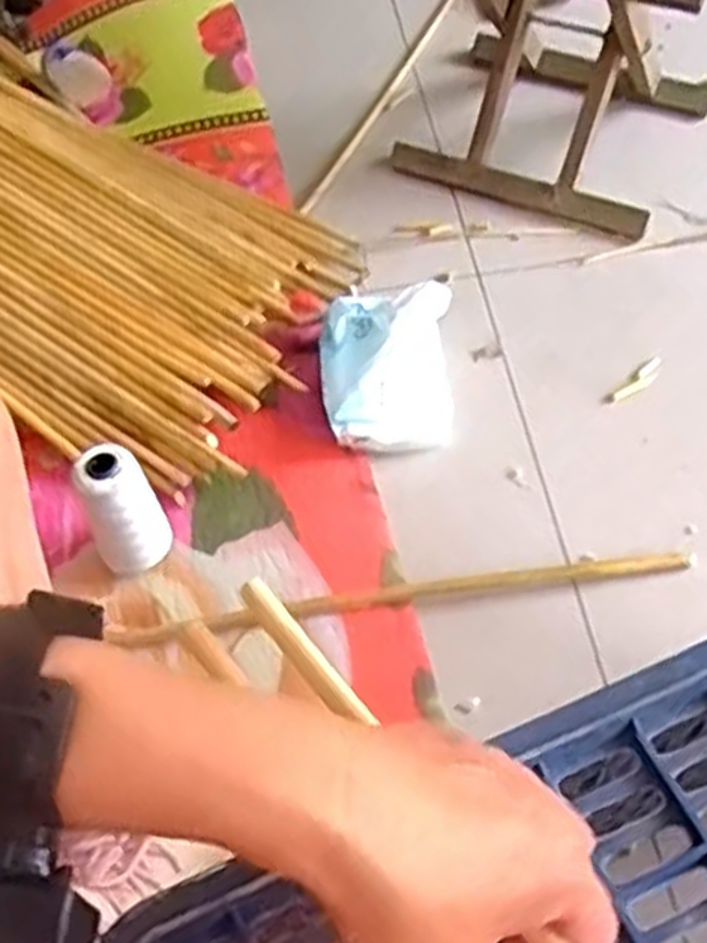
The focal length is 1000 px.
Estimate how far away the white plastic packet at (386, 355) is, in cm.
86.0
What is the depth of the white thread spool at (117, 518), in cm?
75.6
